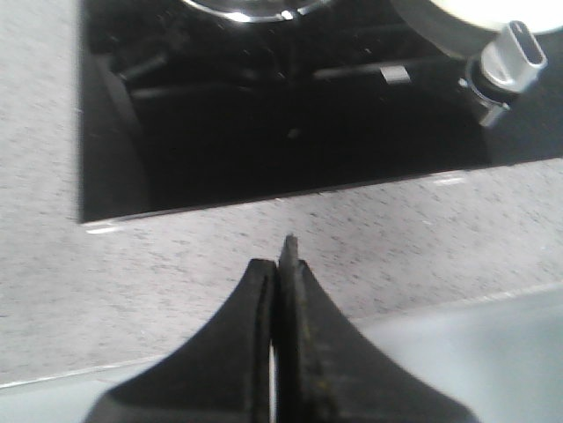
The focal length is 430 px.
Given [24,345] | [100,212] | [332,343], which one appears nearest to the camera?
[332,343]

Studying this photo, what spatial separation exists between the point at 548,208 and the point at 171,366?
0.298 meters

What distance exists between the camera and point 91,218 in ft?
0.896

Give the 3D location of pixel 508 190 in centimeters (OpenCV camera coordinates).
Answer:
(15.4, -0.1, 29.6)

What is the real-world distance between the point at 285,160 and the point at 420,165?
93mm

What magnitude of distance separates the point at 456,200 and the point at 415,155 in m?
0.041

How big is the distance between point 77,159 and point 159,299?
4.46 inches

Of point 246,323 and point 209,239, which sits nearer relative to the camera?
point 246,323

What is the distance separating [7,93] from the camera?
1.029ft

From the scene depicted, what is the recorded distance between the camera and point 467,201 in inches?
11.47

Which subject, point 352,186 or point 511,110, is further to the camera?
point 511,110

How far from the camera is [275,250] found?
272 millimetres

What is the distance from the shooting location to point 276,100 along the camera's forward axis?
31.7 cm

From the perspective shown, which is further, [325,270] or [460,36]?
[460,36]

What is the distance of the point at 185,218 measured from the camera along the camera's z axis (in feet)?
0.909

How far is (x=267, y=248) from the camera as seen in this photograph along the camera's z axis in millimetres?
271

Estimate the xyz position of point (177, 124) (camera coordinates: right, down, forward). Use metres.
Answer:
(-0.074, -0.047, 0.305)

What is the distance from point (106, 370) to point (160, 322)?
0.036 m

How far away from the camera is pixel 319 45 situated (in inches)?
13.46

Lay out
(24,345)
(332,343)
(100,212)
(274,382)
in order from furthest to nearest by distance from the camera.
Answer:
1. (100,212)
2. (24,345)
3. (274,382)
4. (332,343)

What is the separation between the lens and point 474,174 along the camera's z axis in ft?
0.985

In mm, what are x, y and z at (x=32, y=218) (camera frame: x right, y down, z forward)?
(-157, 17, 274)

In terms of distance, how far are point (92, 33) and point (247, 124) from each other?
14.7 centimetres
